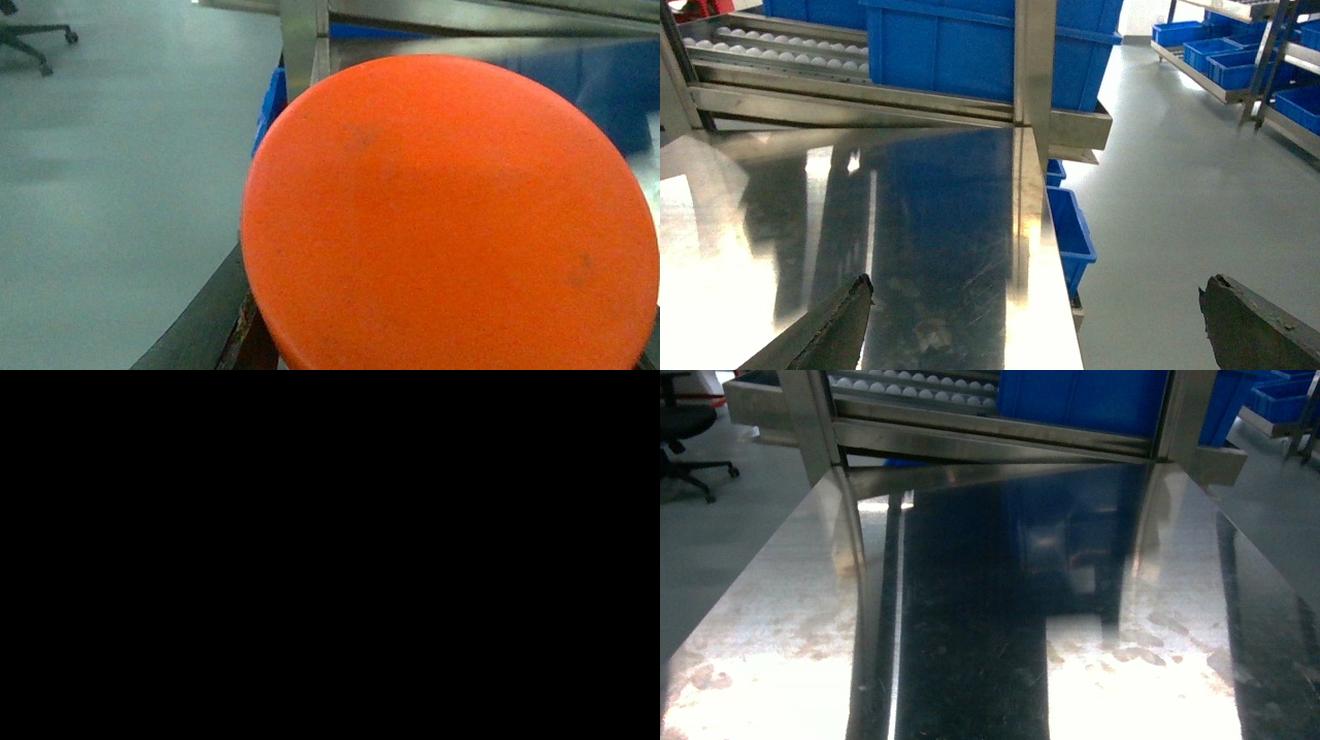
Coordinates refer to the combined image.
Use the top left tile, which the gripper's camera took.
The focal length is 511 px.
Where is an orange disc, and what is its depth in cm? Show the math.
Pixel: (451, 221)
Endpoints: (242, 229), (654, 229)
Apparent span = 654 − 242 = 412 px
Actual span ≈ 5.3 cm
Depth = focal length × actual span ÷ apparent span = 511 × 5.3 ÷ 412 = 6.6 cm
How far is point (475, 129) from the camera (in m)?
0.065
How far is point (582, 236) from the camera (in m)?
0.063
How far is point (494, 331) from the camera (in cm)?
5.9
